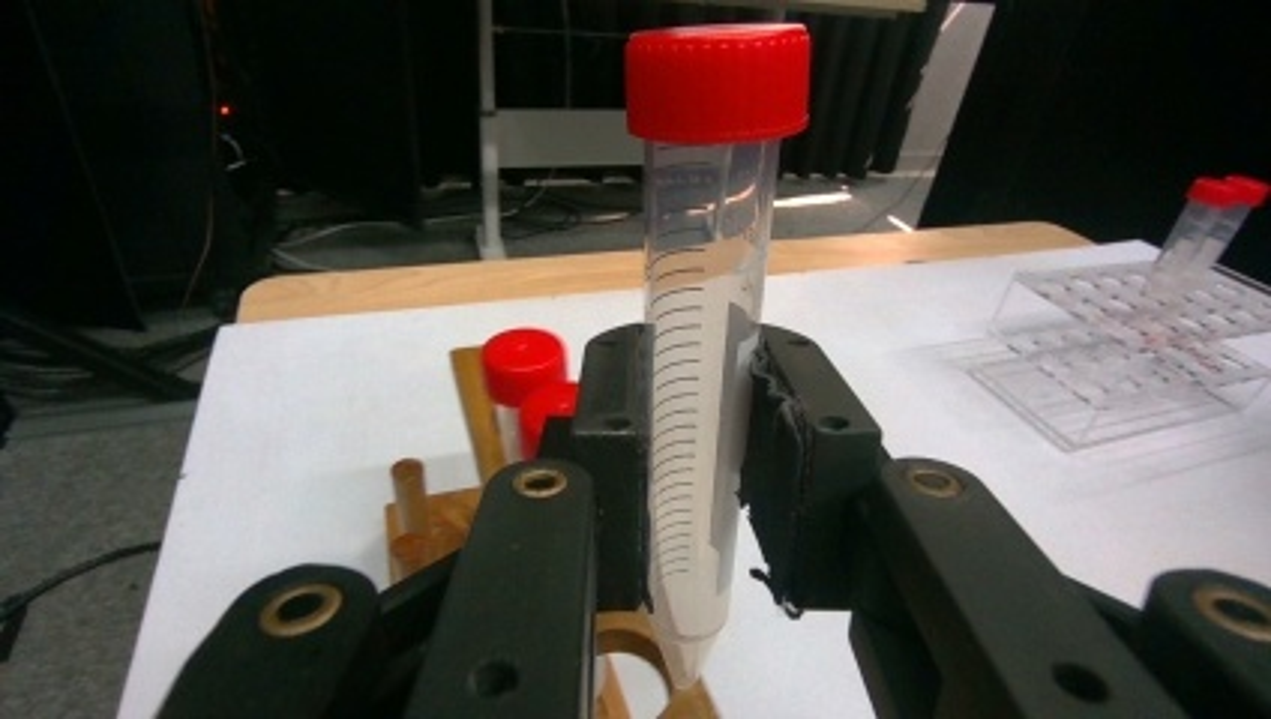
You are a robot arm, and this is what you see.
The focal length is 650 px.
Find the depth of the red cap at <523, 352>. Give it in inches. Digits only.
6.2
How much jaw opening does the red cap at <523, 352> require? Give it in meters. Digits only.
0.020
